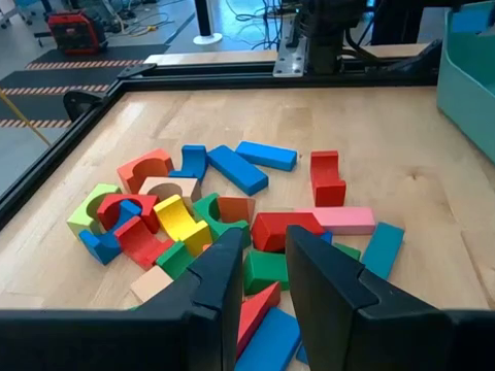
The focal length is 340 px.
Input: which way should the plain wooden block at (155, 278) move sideways to be horizontally centered in the image? one word please.
Output: right
Input: To avoid a collision with the green block at (175, 259), should the gripper sidestep left or right?
Output: right
Input: Suppose the gripper extends 60 millimetres forward. Do the fingertips end up short of the point level with the plain wooden block at (155, 278)?
Output: yes
